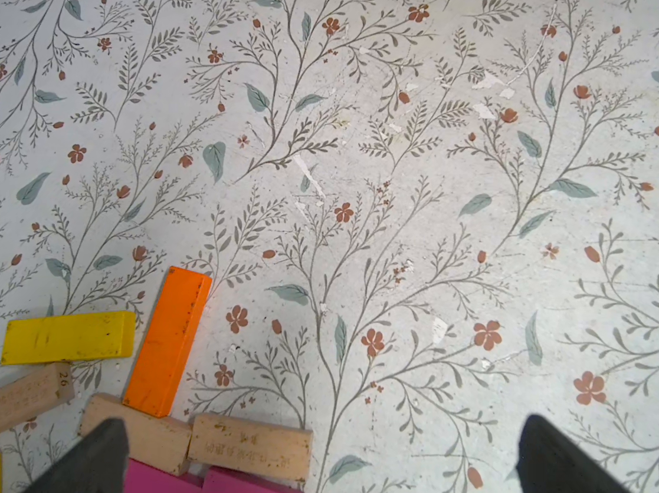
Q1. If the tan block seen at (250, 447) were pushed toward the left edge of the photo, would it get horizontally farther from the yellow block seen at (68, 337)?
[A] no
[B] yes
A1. A

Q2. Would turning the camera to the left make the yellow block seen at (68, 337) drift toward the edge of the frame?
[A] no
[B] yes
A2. A

